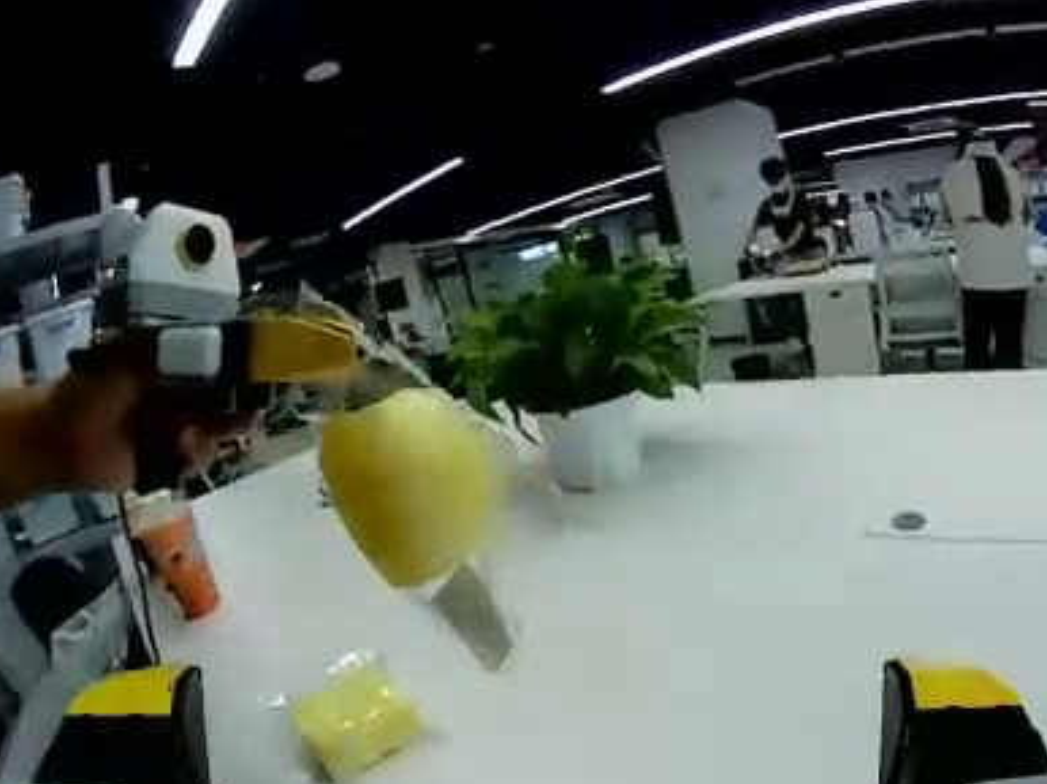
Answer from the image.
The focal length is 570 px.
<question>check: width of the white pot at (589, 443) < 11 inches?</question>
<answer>yes</answer>
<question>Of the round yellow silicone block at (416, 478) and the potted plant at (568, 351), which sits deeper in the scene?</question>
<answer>That's the potted plant.</answer>
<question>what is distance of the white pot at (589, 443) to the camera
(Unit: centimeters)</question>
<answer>Approximately 79.4 centimeters.</answer>
